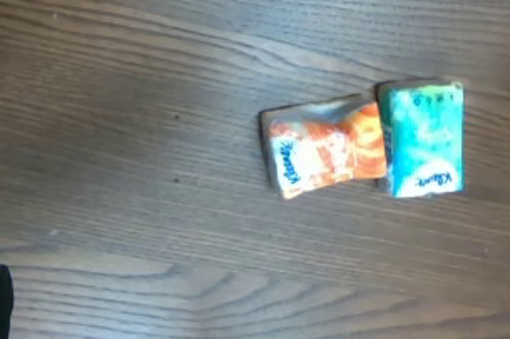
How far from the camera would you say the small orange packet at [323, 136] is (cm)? 34.1
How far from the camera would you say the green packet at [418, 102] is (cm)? 34.9
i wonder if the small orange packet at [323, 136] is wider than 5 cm yes
